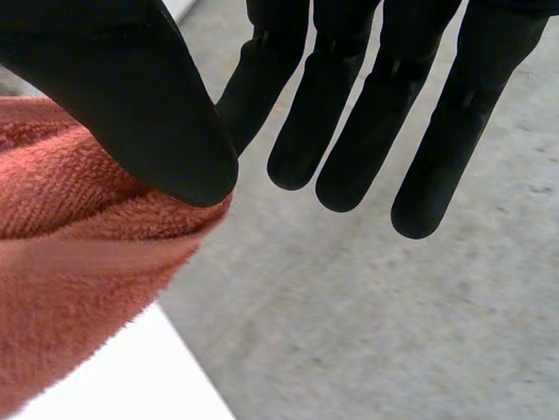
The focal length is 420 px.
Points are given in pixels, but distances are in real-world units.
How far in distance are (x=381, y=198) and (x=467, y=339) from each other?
23.6 cm

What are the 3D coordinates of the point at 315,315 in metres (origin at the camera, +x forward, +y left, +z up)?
(0.655, -0.057, -0.165)

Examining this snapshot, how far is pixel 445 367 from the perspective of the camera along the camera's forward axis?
0.563 metres

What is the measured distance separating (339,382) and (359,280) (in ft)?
0.505

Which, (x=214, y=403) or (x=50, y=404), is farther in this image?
(x=214, y=403)

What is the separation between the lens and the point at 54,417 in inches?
17.71

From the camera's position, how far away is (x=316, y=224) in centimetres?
68.8

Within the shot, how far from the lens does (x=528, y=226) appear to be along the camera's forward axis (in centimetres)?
55.9

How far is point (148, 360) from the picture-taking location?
0.630 metres

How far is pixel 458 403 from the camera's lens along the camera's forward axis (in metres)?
0.546

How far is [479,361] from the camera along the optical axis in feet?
1.795

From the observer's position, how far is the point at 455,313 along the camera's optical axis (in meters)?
0.573

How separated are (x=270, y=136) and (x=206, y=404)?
457 millimetres

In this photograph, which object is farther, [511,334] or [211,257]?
[211,257]

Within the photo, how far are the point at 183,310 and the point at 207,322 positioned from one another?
0.055 meters

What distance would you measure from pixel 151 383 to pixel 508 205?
563mm

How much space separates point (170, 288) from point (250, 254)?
0.176 metres

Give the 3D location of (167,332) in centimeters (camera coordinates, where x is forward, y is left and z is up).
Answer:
(71.1, 19.0, -20.8)

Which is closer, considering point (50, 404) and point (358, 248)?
point (50, 404)

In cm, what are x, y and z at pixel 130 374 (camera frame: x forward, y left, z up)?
(57.9, 20.8, -22.9)

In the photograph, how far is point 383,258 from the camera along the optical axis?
631 millimetres
